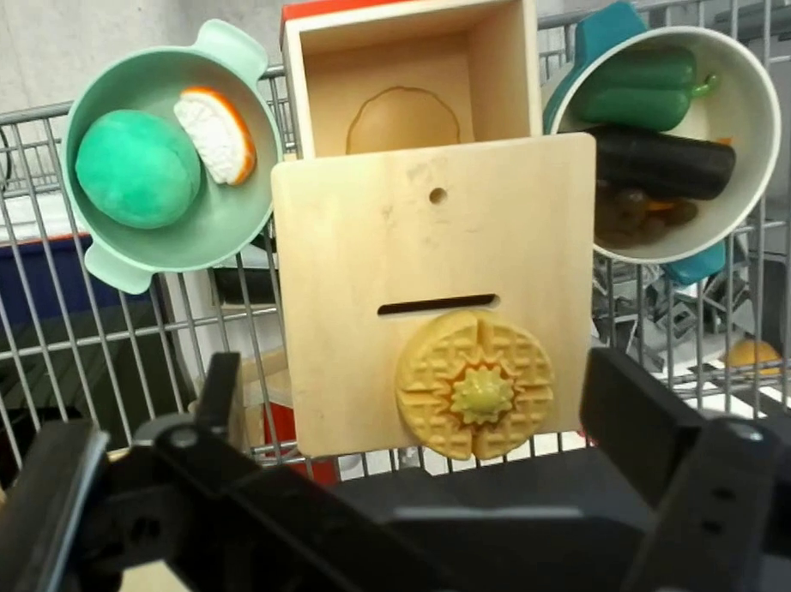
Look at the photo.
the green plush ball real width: 66 millimeters.
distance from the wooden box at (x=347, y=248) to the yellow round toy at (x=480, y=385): 88 millimeters.
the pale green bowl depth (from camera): 370 millimeters.
